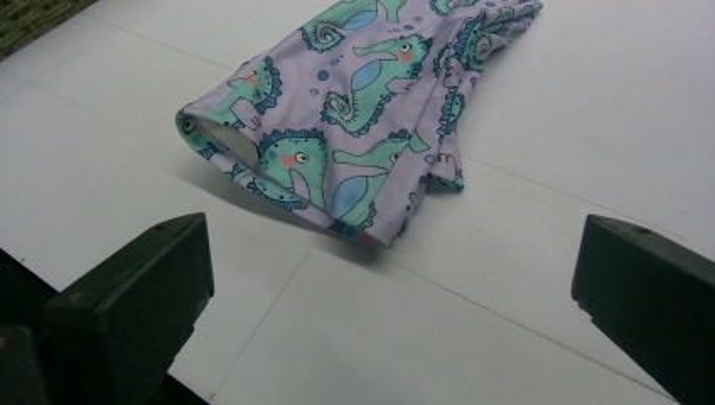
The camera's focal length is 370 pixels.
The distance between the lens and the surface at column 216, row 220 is 233mm.
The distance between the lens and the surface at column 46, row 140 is 277mm.
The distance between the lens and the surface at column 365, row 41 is 285mm.
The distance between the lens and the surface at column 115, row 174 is 257mm.
